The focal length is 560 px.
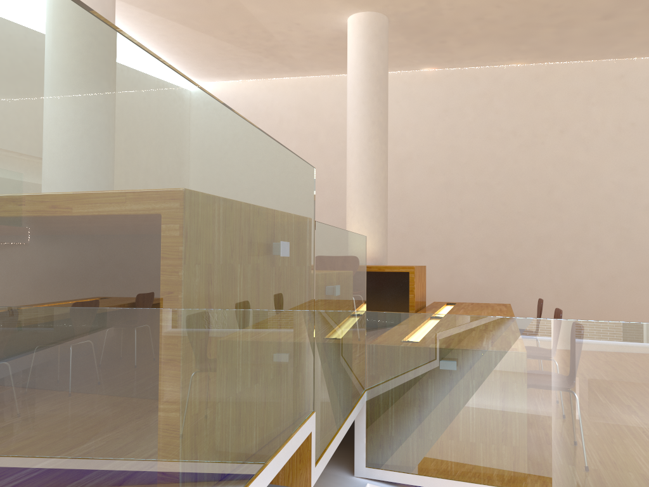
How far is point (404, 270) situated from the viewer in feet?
15.4

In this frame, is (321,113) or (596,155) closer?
(596,155)

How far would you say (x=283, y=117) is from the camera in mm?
7787

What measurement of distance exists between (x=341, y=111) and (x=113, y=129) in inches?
277

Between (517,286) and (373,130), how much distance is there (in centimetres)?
274

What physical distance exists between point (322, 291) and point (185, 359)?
100cm

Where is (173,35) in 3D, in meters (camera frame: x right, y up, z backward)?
(-1.73, 2.37, -6.43)

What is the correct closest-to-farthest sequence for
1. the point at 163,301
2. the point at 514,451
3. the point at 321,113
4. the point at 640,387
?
the point at 163,301, the point at 640,387, the point at 514,451, the point at 321,113

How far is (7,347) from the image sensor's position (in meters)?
0.54

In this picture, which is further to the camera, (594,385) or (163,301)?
(594,385)

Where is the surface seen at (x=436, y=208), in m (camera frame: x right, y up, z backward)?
(1.42, 0.45, -7.14)

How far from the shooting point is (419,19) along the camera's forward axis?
5852 millimetres

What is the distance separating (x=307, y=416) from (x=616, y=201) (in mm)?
6035

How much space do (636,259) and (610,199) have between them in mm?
744

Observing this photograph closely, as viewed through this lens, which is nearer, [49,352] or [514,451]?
[49,352]

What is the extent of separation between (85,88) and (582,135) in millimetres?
6965

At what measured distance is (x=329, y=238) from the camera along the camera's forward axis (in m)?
1.98

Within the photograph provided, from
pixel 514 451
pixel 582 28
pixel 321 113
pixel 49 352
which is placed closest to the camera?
pixel 49 352

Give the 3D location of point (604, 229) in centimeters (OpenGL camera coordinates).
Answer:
(327, 17, -656)

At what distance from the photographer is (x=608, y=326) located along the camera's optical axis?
2.41 metres

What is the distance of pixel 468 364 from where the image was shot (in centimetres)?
262

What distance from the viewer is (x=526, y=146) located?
6.84 metres

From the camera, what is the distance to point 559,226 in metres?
6.71
